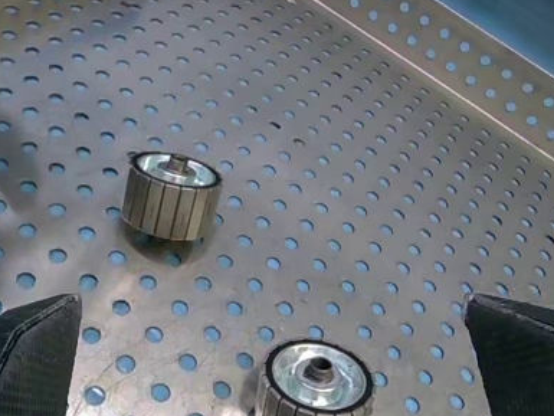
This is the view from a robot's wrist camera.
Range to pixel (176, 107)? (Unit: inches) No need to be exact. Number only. 11
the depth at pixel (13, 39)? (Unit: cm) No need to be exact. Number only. 26
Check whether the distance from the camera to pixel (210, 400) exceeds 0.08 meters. Yes
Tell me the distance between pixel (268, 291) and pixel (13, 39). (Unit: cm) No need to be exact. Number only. 17
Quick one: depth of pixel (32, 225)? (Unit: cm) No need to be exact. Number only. 21
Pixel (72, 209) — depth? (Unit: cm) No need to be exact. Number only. 22
